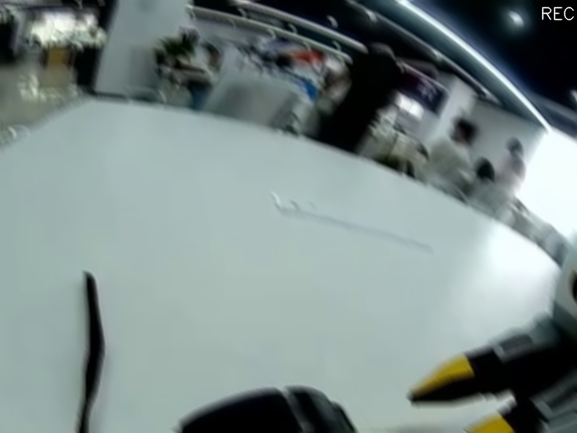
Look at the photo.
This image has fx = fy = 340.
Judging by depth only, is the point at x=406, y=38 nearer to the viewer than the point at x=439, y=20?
no
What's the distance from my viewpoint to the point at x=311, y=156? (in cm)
77.7 cm
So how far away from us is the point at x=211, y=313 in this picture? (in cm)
24.5 cm
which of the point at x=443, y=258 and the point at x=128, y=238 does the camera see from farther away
the point at x=443, y=258
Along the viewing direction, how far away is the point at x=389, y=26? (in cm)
497.5 cm
